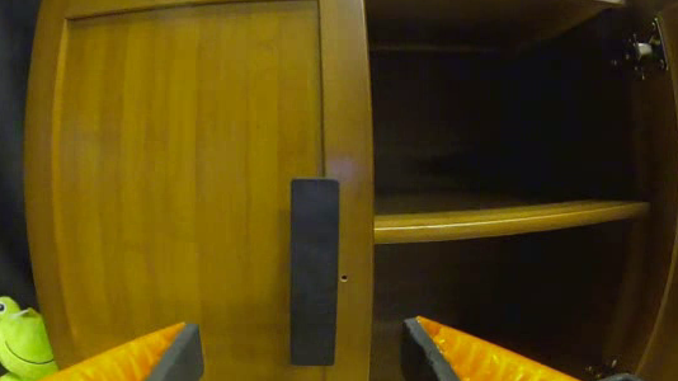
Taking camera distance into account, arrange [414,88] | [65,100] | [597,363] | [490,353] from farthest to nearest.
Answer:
1. [414,88]
2. [597,363]
3. [65,100]
4. [490,353]

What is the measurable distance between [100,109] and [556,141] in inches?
20.58

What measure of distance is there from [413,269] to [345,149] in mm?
475

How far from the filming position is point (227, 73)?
10.91 inches

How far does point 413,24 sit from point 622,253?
0.387 meters

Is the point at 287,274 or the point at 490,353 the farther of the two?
the point at 287,274

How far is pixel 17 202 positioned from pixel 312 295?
2.583 feet

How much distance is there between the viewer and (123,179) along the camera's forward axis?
280mm

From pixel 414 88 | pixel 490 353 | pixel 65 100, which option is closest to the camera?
pixel 490 353

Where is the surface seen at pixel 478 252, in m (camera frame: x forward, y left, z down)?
(0.709, -0.254, 0.132)

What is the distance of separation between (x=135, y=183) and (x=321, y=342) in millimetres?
190

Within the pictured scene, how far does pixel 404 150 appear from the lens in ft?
2.235

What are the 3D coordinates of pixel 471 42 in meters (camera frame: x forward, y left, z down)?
(0.572, -0.214, -0.254)

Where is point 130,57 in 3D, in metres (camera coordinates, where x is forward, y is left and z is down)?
(0.269, 0.162, -0.114)

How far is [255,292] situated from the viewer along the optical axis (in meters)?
0.298

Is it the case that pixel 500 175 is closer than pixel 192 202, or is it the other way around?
pixel 192 202

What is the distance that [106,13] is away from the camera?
260mm

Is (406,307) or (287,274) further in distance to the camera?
(406,307)

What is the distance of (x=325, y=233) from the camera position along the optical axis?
261mm

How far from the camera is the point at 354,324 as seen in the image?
301 mm

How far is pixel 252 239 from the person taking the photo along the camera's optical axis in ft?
0.962

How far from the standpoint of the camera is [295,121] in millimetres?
285

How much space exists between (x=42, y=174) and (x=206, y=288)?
171mm
